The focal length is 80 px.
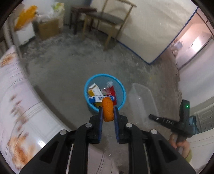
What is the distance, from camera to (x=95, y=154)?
14.3 cm

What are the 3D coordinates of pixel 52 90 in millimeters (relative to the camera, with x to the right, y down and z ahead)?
(-453, -4, 571)

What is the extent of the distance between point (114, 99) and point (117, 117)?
0.46m

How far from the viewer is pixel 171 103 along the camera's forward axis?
3.281 feet

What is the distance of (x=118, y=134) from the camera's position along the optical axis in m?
0.07

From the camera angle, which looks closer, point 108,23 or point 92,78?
point 92,78

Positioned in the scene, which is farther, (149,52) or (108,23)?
(149,52)

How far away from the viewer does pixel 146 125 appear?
0.27 metres

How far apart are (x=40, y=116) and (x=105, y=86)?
467 mm

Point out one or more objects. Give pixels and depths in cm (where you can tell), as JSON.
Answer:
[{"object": "clear rectangular plastic tub", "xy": [143, 103]}, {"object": "wooden chair", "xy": [107, 18]}, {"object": "red wrapper", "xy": [112, 91], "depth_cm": 56.3}, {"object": "round blue mesh wastebasket", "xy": [121, 87]}, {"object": "floral cloth", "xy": [17, 101]}, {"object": "grey concrete floor", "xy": [64, 69], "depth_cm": 67.9}]

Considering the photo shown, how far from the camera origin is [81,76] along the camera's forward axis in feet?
2.31

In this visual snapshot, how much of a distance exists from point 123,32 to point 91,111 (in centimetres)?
112.8

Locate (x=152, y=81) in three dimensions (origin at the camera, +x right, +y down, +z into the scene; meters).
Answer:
(0.626, -0.126, 1.006)

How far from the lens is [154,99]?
0.89 metres

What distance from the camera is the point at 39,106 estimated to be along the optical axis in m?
0.14

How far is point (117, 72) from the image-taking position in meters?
0.85

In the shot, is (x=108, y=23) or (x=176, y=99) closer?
(x=108, y=23)

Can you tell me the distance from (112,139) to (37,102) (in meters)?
0.59
